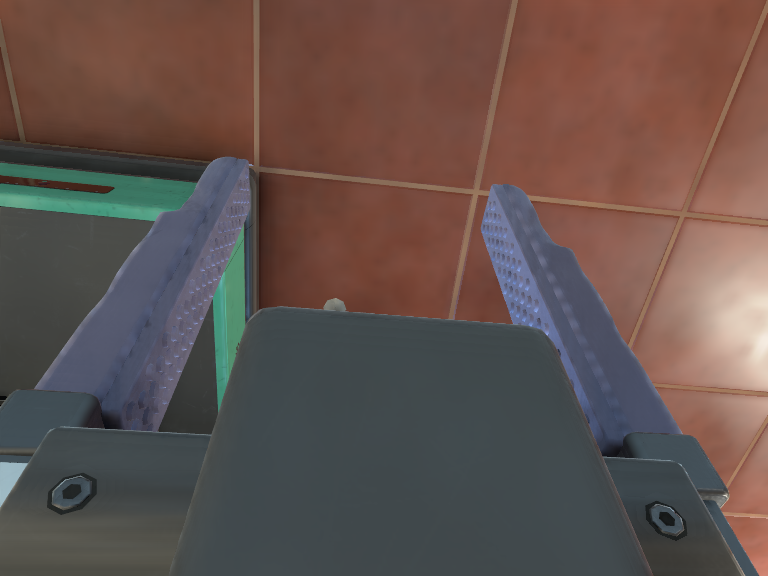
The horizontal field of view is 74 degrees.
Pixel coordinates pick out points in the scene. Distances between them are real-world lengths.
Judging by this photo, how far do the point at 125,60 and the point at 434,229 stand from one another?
19.09 inches

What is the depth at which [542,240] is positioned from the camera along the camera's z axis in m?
0.135

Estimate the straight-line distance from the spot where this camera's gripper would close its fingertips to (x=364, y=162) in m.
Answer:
0.603

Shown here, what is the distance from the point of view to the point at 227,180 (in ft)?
0.473

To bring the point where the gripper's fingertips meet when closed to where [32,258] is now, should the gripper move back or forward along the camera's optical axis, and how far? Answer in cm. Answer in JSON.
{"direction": "forward", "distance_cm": 38.1}

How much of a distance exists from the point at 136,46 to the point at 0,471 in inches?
29.44

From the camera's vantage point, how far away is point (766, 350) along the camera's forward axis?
3.017 feet

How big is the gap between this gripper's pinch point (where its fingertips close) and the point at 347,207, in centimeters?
62.3

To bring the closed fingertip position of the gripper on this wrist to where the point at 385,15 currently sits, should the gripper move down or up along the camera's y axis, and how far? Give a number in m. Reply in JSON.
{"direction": "up", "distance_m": 0.320}

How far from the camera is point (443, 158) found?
0.748m

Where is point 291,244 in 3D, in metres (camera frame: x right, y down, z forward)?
(-0.145, -0.068, 0.807)

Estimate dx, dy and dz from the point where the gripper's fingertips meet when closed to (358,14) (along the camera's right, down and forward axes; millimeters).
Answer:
(-28, -321, 494)

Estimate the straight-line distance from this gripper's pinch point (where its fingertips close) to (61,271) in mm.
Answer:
519

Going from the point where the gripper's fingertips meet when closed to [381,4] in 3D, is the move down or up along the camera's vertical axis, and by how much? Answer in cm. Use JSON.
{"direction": "up", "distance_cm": 33.1}

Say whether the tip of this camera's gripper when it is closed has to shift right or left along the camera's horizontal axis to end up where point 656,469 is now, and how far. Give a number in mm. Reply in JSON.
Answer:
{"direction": "right", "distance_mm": 40}

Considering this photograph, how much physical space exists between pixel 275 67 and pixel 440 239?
34.2 centimetres

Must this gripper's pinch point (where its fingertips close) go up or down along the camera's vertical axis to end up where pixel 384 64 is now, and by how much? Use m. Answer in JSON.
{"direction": "up", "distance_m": 0.269}

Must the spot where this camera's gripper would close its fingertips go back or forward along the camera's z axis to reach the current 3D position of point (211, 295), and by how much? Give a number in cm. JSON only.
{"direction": "back", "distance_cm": 4.2}

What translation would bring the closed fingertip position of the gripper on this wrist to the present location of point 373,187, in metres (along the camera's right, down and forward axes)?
(-0.011, -0.120, 0.600)

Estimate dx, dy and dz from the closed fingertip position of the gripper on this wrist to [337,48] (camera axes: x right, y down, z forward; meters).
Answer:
(-0.057, -0.286, 0.512)
